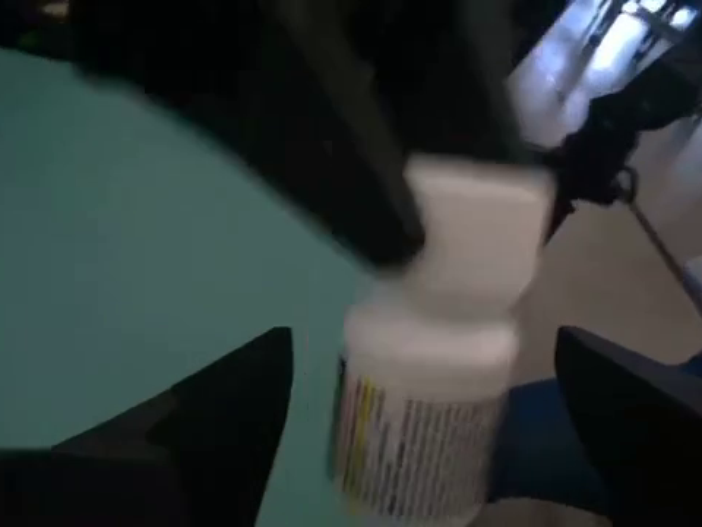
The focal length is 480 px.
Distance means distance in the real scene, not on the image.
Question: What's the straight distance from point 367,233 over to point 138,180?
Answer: 32.4 centimeters.

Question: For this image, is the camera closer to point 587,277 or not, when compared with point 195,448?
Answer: No.

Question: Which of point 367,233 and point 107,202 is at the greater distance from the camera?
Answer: Point 107,202.

